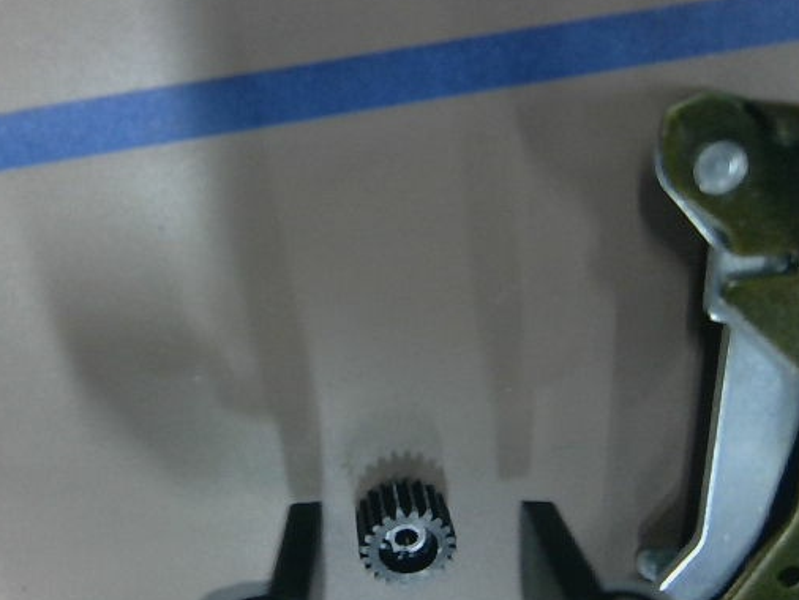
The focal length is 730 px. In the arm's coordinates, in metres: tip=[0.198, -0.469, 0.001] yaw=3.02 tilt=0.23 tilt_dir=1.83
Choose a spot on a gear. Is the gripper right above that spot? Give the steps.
Gear: pixel (403, 520)
Where the gripper would land: (419, 538)
Error right in the picture ~ -0.004 m
Error up in the picture ~ 0.006 m
Picture right, in the arm's axes = (cos(yaw), sin(yaw)) = (cos(3.02), sin(3.02)) = (-0.993, 0.121)
Picture up, in the arm's axes = (-sin(yaw), cos(yaw)) = (-0.121, -0.993)
Move = error right * picture right + error up * picture up = -0.004 * (-0.993, 0.121) + 0.006 * (-0.121, -0.993) = (0.003, -0.006) m
Goal = tip + move = (0.198, -0.469) + (0.003, -0.006) = (0.201, -0.475) m
Distance to move = sqrt(0.003**2 + (-0.006)**2) = 0.007 m
Lined up (within 0.02 m)? 0.007 < 0.02, so yes
